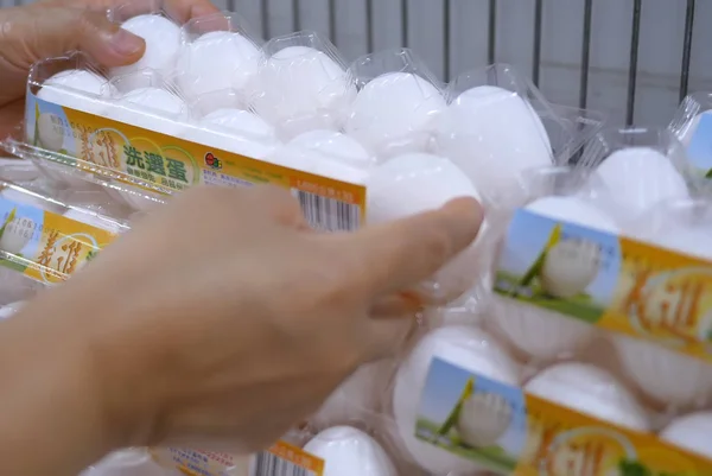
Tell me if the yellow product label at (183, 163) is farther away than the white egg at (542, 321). yes
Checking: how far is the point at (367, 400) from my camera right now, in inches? Close to 19.8 in.
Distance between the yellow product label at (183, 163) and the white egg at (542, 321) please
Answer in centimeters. 17.6 cm or so.
